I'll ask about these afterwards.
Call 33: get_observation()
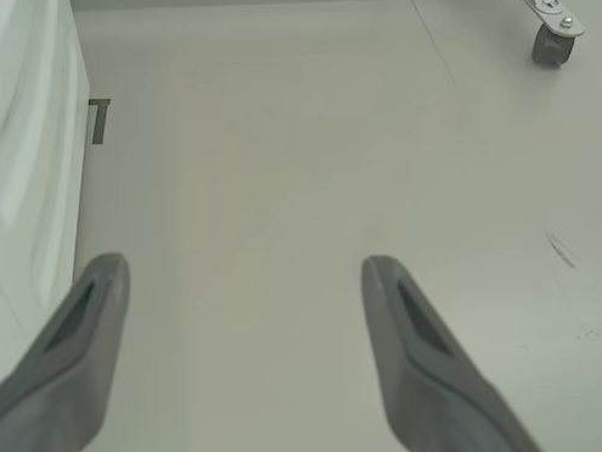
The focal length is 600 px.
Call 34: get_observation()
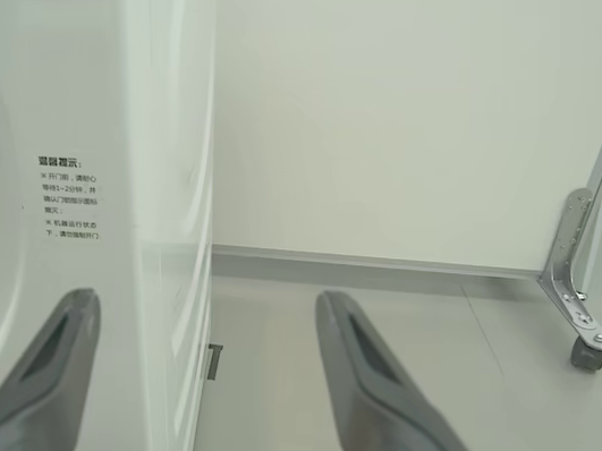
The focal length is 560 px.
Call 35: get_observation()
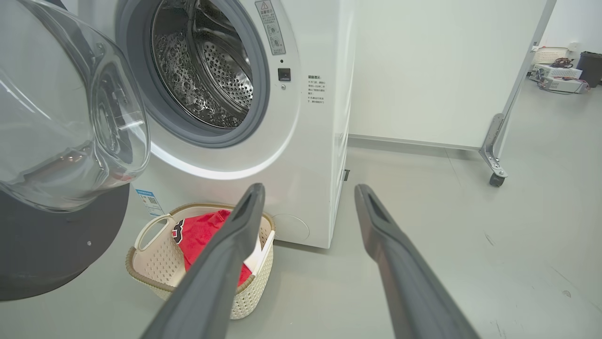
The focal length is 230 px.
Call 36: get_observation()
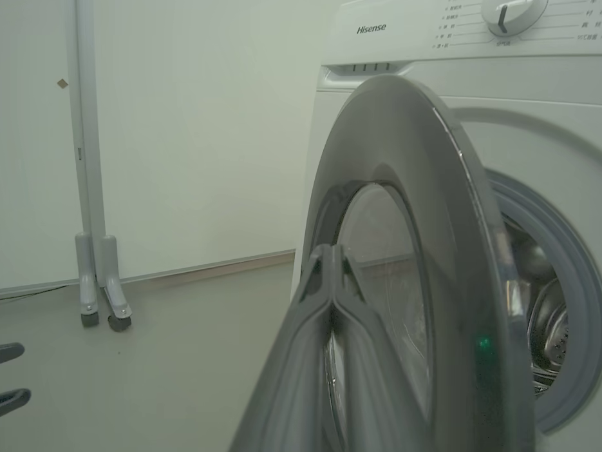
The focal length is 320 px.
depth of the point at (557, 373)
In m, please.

0.265

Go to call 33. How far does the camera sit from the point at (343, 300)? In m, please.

0.520

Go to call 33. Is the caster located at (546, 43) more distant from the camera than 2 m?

No.

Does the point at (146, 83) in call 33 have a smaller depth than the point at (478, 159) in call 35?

Yes.

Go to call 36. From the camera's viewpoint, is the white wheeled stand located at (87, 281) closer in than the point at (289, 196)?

Yes.

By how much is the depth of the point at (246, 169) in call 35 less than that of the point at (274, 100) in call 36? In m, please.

0.588

